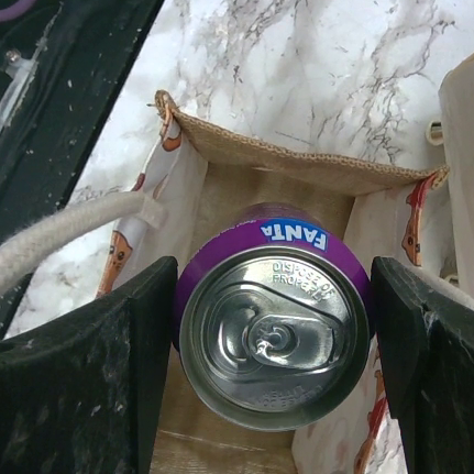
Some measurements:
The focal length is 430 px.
In the real world, how wide is the purple beverage can?
0.058m
